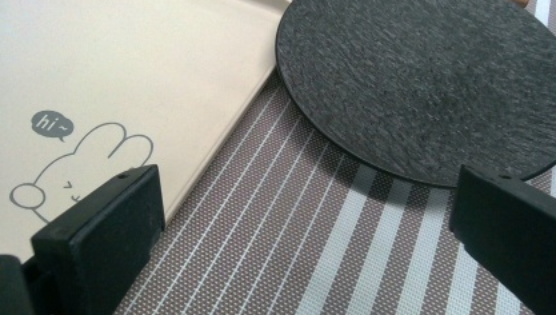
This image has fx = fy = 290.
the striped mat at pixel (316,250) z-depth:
160 mm
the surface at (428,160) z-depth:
168 mm
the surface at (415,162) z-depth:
166 mm
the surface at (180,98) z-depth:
207 mm
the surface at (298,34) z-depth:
212 mm
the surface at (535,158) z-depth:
169 mm
